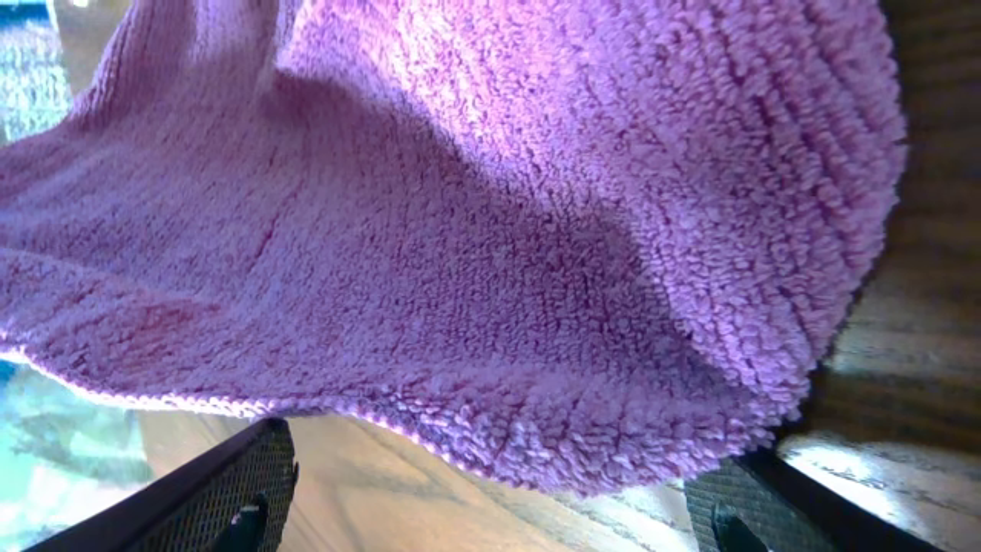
how far r the fingers from the purple cloth at pixel (485, 224)
(Unit: centimeters) -> 5.1 centimetres
